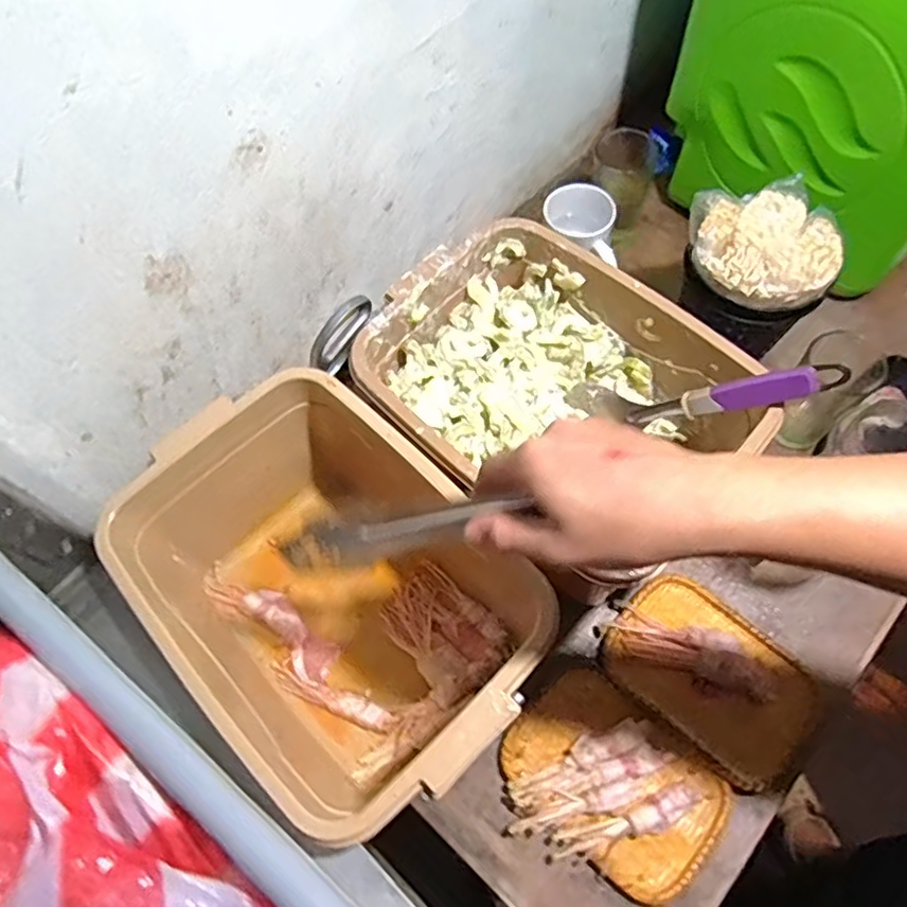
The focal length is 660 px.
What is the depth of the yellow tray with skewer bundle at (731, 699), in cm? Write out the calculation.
Endpoints: (623, 604), (802, 754)
Real size: about 21.8 cm
Size in pixels = sqrt((802 - 623)^2 + (754 - 604)^2) = 234 px
Distance = focal length * real size / size in pixels = 660 * 21.8 / 234 = 61.5 cm
